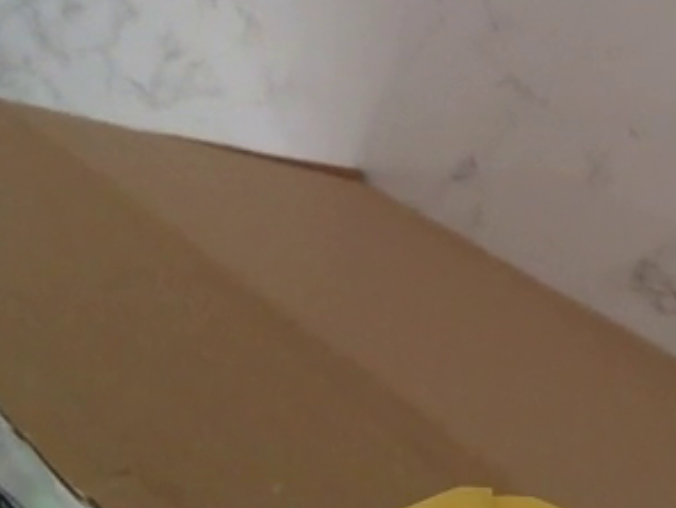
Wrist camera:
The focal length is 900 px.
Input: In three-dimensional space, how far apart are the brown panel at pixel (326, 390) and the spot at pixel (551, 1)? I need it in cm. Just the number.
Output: 20.5
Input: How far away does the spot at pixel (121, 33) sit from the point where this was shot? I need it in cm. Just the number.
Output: 50.5
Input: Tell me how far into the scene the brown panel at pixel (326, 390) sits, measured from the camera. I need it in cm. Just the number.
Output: 17.4
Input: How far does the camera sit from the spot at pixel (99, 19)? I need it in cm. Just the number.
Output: 52.1
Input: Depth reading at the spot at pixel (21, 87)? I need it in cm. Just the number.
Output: 57.6
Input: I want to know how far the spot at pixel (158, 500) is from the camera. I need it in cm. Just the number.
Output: 15.2
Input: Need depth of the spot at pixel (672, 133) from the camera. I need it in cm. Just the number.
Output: 28.7
